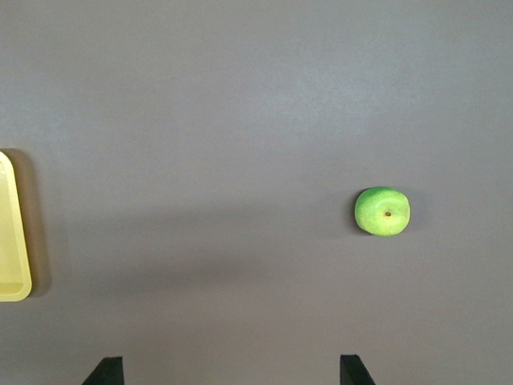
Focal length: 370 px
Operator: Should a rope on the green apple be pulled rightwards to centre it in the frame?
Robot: No
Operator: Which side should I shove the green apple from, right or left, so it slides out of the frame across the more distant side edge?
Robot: Right
